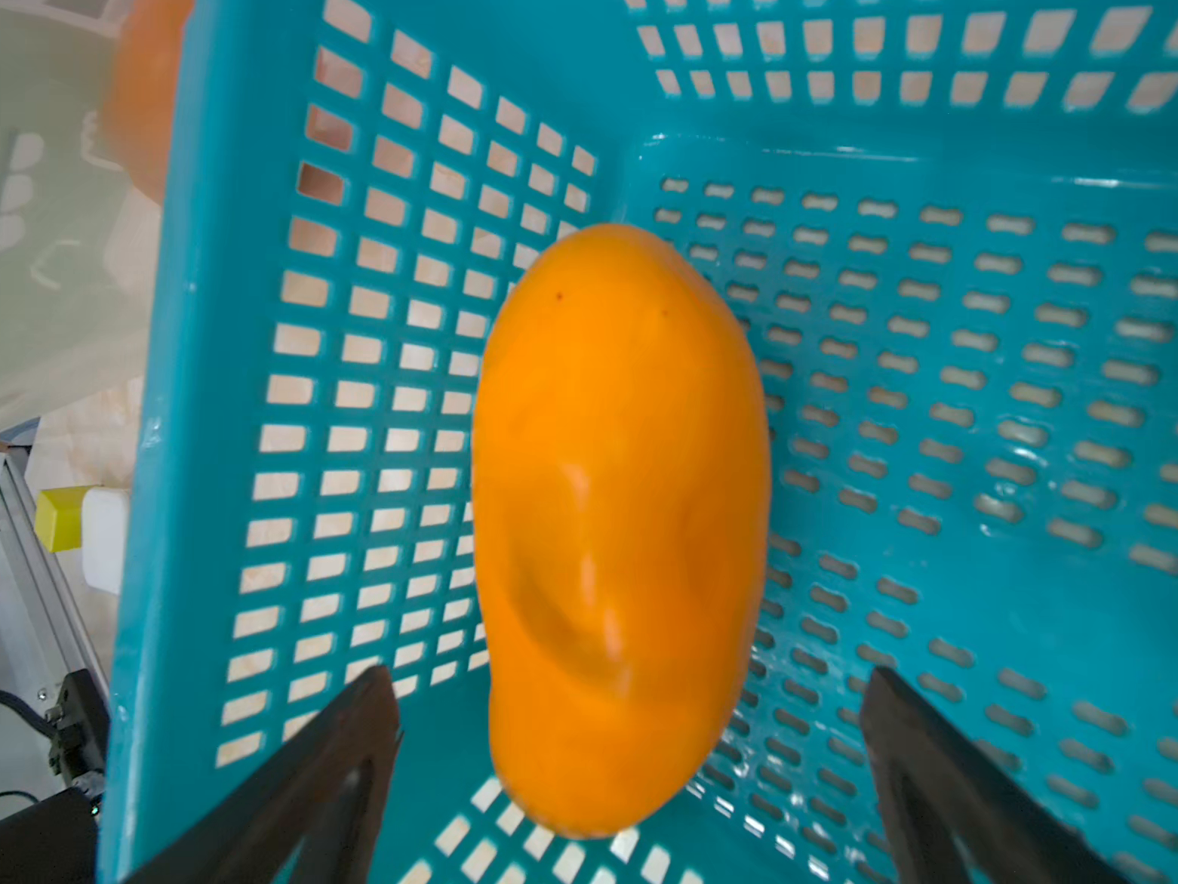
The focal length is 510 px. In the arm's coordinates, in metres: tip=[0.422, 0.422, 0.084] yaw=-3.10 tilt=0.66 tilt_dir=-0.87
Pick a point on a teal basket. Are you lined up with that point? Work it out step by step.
Teal basket: at (1007, 196)
Going straight down, the gripper lands at: (644, 698)
Gap right in the image: about 0.069 m
Gap up in the image: about 0.099 m
Image right, in the arm's axes = (cos(yaw), sin(yaw)) = (cos(-3.10), sin(-3.10)) = (-0.999, -0.042)
Image up, in the arm's axes = (-sin(yaw), cos(yaw)) = (0.042, -0.999)
Move = gap right * image right + gap up * image up = 0.069 * (-0.999, -0.042) + 0.099 * (0.042, -0.999) = (-0.065, -0.102) m
Target = tip + move = (0.422, 0.422) + (-0.065, -0.102) = (0.357, 0.320) m
Distance to move = sqrt((-0.065)^2 + (-0.102)^2) = 0.121 m
Lined up (within 0.02 m)? 0.121 >= 0.02, so no
